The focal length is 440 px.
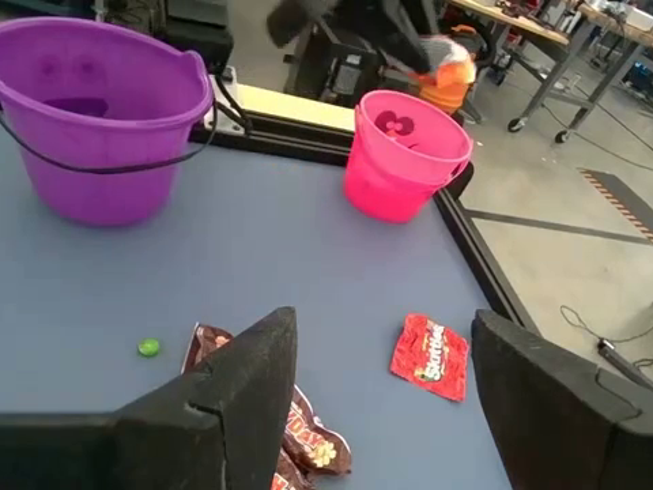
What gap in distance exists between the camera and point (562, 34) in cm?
325.5

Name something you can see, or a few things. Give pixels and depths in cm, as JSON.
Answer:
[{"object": "pink basket", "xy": [400, 157], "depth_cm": 48.1}]

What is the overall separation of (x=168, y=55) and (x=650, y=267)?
3072 mm

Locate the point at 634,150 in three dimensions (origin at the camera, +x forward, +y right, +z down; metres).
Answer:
(4.324, 3.151, -0.966)

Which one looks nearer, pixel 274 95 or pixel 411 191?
pixel 411 191

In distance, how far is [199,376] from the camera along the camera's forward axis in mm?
68

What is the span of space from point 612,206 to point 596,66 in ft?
7.34

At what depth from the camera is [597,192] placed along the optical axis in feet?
10.38

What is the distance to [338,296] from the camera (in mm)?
446

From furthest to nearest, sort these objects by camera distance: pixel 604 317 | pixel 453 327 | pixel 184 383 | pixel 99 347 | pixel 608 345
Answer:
pixel 604 317, pixel 608 345, pixel 453 327, pixel 99 347, pixel 184 383

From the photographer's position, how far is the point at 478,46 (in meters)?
3.01

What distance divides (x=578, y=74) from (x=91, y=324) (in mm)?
4837

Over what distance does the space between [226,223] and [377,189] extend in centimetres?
18.2

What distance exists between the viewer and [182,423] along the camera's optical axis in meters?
0.05

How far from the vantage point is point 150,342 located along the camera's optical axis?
1.122 ft

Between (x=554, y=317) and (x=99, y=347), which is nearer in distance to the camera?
(x=99, y=347)

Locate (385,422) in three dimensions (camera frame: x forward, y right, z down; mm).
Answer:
(362, 50, 148)

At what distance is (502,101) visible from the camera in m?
4.00
